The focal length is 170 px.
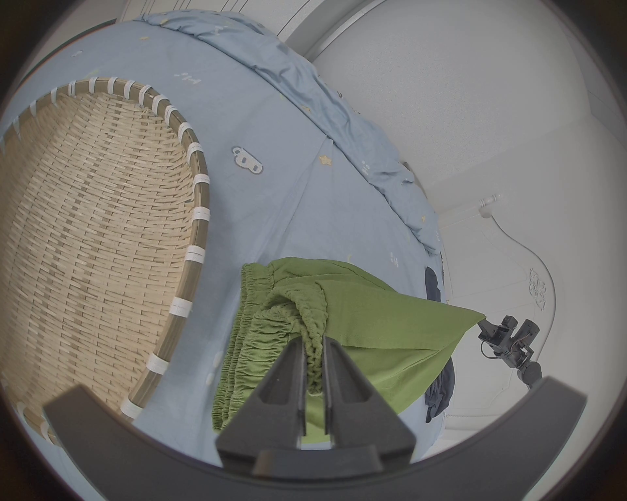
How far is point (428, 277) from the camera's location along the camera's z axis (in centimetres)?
59.9

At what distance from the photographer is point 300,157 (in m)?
0.291

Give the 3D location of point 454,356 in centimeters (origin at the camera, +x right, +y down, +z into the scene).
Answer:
(76.3, 57.3, 64.9)

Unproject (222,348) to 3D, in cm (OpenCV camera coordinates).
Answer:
(-8.2, 8.9, 12.9)

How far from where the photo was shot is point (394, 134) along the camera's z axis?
114.6 centimetres

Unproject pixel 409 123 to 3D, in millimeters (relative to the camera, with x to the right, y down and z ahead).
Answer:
(767, -1015, 1036)

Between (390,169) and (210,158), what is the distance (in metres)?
0.548

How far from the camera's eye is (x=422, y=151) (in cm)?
118.4

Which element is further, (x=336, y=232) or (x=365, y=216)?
(x=365, y=216)

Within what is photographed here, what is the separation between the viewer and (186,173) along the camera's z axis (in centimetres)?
11.3

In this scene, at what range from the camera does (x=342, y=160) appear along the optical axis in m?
0.405

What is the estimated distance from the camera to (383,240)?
417 millimetres

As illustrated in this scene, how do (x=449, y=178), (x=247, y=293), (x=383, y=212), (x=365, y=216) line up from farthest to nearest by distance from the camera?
(x=449, y=178), (x=383, y=212), (x=365, y=216), (x=247, y=293)

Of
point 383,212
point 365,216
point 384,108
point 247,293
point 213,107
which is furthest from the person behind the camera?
point 384,108

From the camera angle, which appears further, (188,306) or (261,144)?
(261,144)

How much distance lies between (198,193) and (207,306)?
3.91 inches

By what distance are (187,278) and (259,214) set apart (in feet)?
0.460

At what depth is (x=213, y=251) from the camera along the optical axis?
0.500 ft

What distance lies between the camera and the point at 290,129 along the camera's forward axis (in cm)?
30.1

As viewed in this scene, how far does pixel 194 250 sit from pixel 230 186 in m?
0.136

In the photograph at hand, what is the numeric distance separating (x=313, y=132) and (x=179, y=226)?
1.226ft

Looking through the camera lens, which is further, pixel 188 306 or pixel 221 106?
pixel 221 106

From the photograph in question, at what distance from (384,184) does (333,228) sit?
33.4 cm
